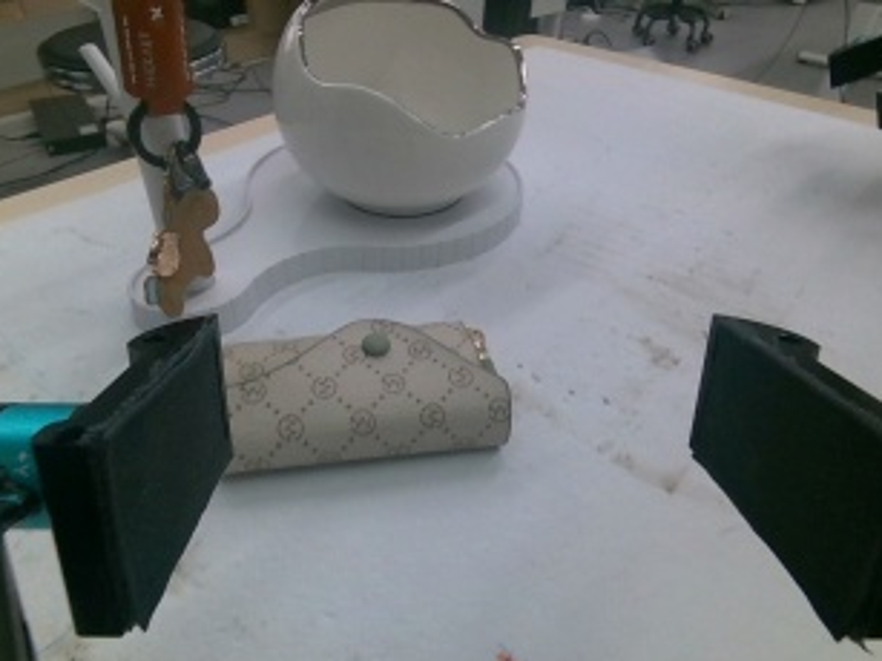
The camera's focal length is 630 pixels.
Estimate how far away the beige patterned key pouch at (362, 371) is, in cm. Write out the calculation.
Actual size ≈ 5.1 cm
Edge pixels: (358, 323), (371, 457)
Size in the image = √((371 − 358)² + (457 − 323)²) = 135 px
Depth = focal length × actual size ÷ size in the image = 630 × 5.1 ÷ 135 = 23.8 cm
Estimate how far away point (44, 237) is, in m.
0.348
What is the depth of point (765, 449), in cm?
8.7
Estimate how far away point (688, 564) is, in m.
0.202
